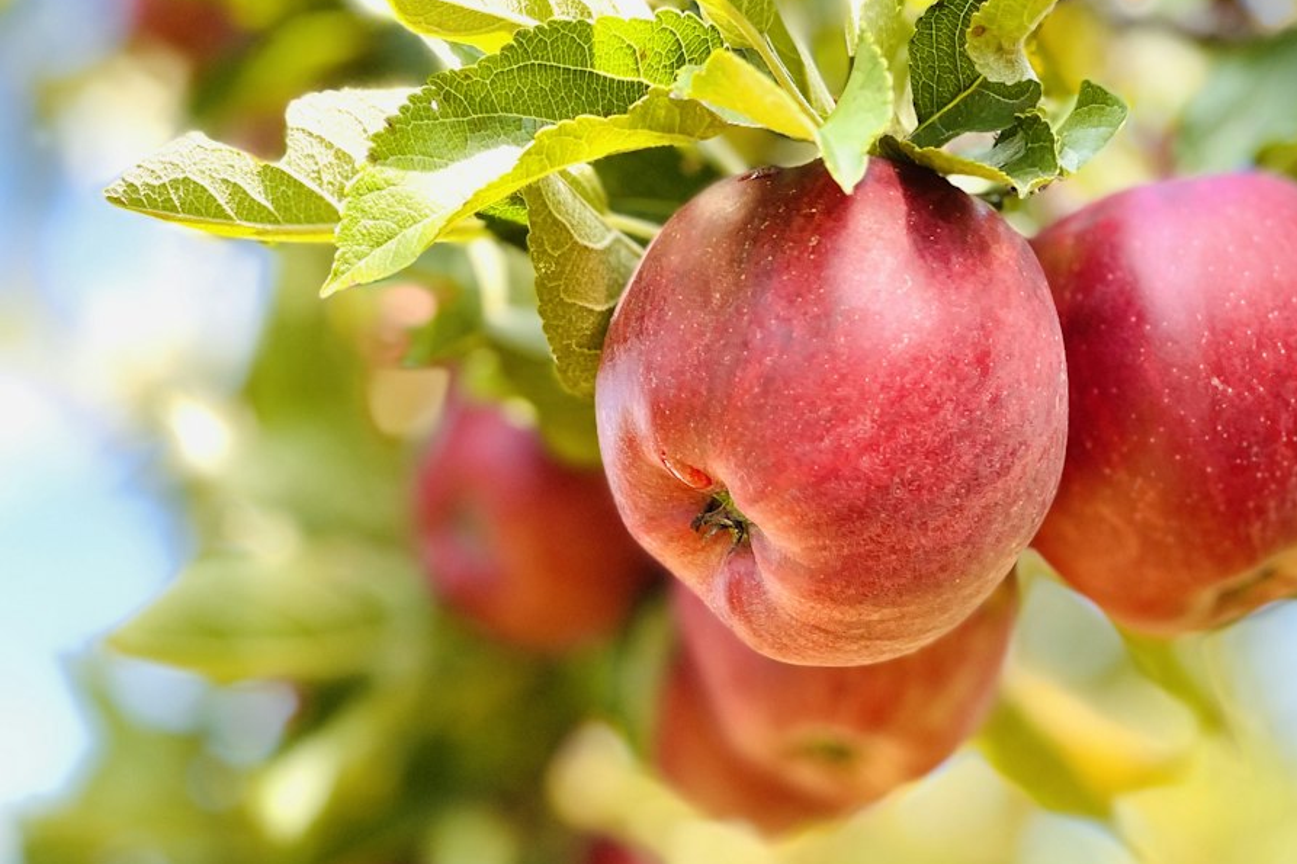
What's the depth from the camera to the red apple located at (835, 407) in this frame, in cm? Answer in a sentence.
The range from the camera to the red apple located at (835, 407) is 32.5 cm.
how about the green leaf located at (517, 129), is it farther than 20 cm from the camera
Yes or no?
yes
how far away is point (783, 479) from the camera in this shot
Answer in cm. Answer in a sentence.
In camera coordinates, point (783, 479) has a depth of 32.9 cm.
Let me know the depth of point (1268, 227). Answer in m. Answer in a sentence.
Point (1268, 227) lies at roughly 0.381 m from the camera.
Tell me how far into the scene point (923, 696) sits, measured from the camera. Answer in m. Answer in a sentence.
From the lens, point (923, 696) is about 0.426 m away.
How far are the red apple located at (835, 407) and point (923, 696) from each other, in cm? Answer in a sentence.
A string stretched from the red apple located at (835, 407) to point (923, 696) would measure 11.0 cm.
